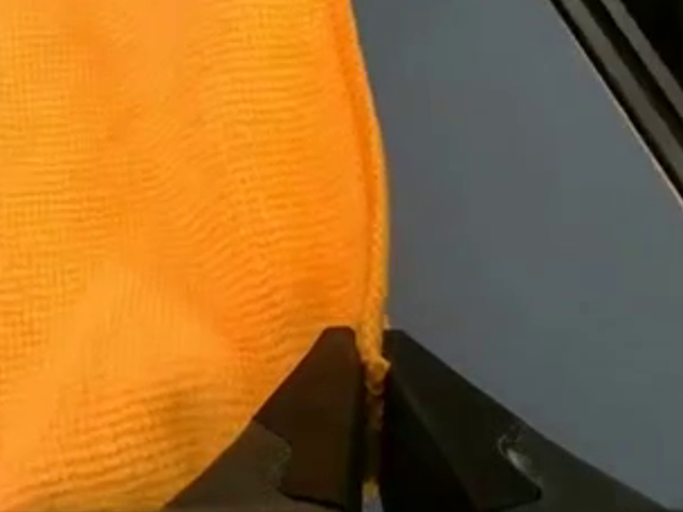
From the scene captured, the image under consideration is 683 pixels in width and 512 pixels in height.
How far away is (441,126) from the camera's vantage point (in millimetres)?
174

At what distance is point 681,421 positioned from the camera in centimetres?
16.4

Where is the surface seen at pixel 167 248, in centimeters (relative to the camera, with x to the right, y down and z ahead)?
(-3.2, -0.1, 13.1)

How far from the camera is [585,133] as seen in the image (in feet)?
0.615

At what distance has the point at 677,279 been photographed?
0.583ft

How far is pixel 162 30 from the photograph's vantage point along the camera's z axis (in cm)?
14.6

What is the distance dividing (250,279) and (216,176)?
2.1 centimetres

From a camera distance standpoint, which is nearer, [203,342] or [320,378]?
[320,378]

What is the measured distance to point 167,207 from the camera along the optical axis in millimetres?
133

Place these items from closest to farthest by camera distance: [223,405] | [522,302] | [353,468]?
1. [353,468]
2. [223,405]
3. [522,302]

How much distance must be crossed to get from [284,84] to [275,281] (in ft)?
0.130

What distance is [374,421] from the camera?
0.305 ft

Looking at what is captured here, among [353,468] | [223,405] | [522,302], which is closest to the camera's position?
[353,468]

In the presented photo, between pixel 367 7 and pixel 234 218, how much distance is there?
0.082 metres

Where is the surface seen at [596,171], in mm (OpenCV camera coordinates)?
(63, -21, 184)

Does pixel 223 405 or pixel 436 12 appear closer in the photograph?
pixel 223 405

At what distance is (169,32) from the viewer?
145mm

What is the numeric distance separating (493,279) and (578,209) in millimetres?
32

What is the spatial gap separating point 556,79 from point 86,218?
0.409 feet

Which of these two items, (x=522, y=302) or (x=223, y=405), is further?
(x=522, y=302)

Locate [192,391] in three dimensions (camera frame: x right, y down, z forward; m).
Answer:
(-0.024, 0.022, 0.117)

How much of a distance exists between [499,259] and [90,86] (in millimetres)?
96

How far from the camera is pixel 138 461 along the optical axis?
0.371ft
